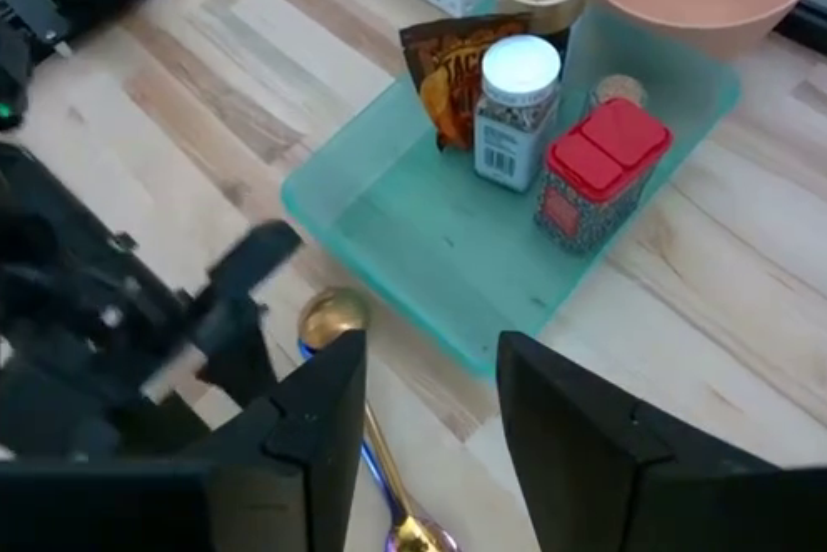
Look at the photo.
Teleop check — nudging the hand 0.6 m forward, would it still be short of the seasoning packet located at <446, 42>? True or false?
False
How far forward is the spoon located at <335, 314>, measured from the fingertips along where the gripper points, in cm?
Ignoring sideways offset, the spoon located at <335, 314> is ahead of the fingertips along the tool axis by 24.4 cm.
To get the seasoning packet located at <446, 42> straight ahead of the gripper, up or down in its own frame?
To aim directly at the seasoning packet located at <446, 42>, the end effector must shift, in its own frame, up.
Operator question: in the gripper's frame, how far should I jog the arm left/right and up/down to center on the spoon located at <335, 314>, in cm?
The sideways and vertical offset from the gripper's axis to the spoon located at <335, 314> is 4.5 cm to the left and 11.1 cm down.
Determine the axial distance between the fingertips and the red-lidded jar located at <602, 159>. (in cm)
The gripper's remaining advance to be level with the red-lidded jar located at <602, 159> is 21.5 cm.
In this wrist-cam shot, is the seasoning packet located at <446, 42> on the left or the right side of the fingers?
The lateral correction needed for the seasoning packet located at <446, 42> is to the right.
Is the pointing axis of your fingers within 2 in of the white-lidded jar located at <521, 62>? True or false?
False
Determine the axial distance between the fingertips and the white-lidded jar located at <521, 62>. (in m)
Along the gripper's pointing direction, the white-lidded jar located at <521, 62> lies ahead of the fingertips by 0.241 m.
